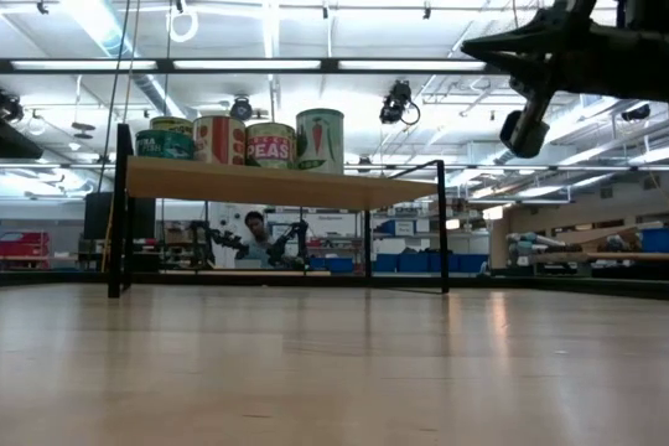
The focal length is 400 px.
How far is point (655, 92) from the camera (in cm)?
35.6
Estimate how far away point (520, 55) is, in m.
0.430
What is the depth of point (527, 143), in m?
0.382
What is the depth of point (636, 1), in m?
0.370
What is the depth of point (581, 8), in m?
0.340
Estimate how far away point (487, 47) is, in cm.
35.6
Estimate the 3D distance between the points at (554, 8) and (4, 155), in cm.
59.0
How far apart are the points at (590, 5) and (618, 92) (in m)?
0.078
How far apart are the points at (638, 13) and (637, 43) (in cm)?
5.7
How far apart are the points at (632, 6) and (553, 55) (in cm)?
9.6
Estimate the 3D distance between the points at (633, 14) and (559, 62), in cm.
9.3
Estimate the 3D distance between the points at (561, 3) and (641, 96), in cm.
11.4
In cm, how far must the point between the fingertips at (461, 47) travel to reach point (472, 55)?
1.3
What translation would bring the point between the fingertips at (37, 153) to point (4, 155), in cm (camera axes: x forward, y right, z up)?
-2.3, -2.3, -0.7
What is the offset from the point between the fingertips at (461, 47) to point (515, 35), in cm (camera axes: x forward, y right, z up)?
-1.9, 3.9, 0.3
